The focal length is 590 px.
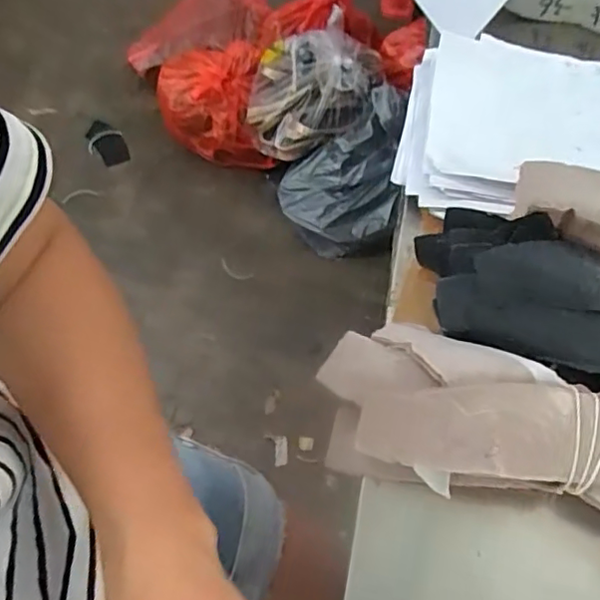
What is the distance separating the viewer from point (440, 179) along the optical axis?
0.38 m

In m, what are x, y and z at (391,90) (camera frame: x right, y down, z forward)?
(0.192, -0.427, 1.182)

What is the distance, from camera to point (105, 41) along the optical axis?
167.6 centimetres

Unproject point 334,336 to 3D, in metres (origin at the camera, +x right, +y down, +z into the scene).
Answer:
(0.073, 0.068, 1.123)

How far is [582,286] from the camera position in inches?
11.75

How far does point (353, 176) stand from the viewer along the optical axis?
1.21 m

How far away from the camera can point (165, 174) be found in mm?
1387

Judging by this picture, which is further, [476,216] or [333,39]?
[333,39]

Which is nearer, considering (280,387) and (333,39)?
(280,387)

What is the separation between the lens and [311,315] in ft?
3.82

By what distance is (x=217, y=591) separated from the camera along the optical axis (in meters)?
0.23

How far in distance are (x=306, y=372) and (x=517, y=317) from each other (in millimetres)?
793

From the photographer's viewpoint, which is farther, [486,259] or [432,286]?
[432,286]

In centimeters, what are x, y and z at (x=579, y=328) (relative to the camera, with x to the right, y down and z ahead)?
(14.9, 1.5, 30.1)

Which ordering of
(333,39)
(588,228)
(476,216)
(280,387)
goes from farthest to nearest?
1. (333,39)
2. (280,387)
3. (476,216)
4. (588,228)

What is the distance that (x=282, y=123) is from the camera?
1228 mm

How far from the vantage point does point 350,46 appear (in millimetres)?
1225

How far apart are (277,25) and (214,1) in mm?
163

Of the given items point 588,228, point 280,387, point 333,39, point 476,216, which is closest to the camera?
point 588,228

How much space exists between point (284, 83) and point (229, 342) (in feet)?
1.77

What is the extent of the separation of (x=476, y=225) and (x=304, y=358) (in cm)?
79.2

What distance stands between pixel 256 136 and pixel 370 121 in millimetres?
243

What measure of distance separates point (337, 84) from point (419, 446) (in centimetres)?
105.9
